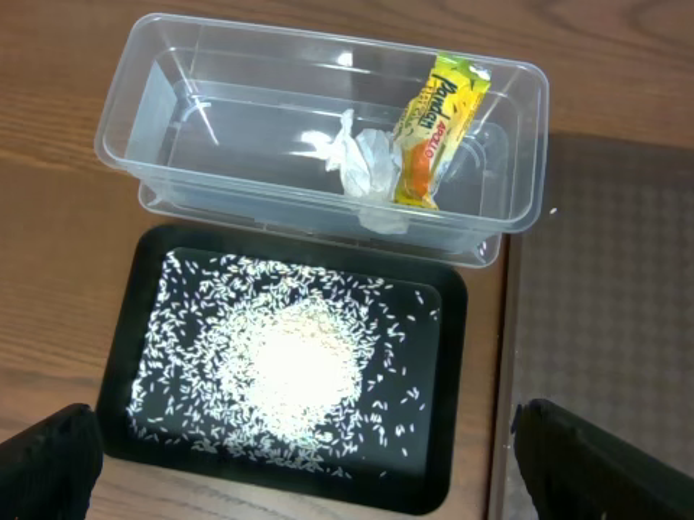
Is the spot at pixel <298, 236> out past 60 centimeters from the camera?
No.
What's the camera's distance to the spot at pixel <55, 442>? I need it in cm. Leave out the unit.
7.5
The spot at pixel <106, 306> and the spot at pixel <55, 442>: distance? I need it in cm. Leave out the unit.
36.3
Is the spot at pixel <670, 168> nearer to the camera than the spot at pixel <424, 110>, or the other way round?
spot at pixel <424, 110>
Please report the distance between the lens and the spot at pixel <579, 267>. I need it in cm. Leave out the unit.
41.9
How far into the scene is the spot at pixel <219, 280>, counting from the camera? I need it in cm. Leave out the unit.
40.6
Need depth of the spot at pixel <106, 306> from the camera. I need it in cm. Leave out the unit.
39.9
